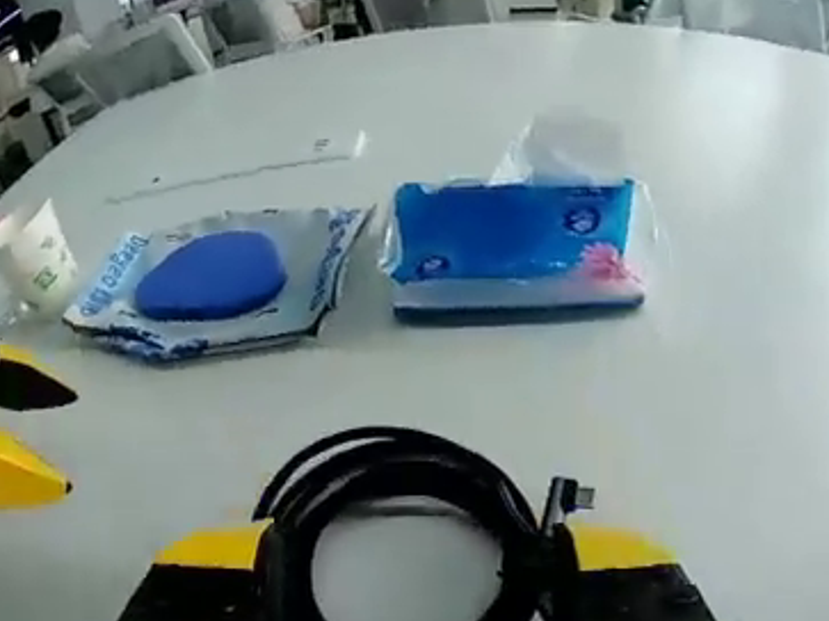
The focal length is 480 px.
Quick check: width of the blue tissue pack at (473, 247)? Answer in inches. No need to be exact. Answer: 3 in
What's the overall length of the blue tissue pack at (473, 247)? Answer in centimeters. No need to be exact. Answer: 13 cm
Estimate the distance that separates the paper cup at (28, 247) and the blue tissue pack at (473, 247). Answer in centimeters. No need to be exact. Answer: 33 cm
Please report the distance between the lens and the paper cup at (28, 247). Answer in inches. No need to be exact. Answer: 11 in
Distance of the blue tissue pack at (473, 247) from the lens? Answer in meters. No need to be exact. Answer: 0.26 m
